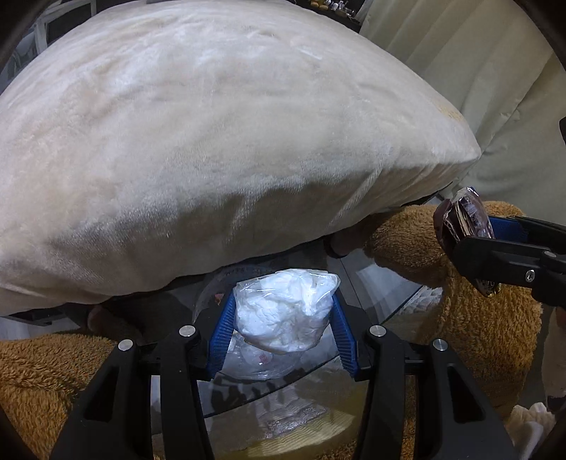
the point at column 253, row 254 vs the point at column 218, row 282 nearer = point at column 253, row 254
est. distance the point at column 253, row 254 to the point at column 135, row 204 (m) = 0.17
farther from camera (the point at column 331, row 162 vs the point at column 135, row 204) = point at column 331, row 162
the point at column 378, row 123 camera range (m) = 0.23
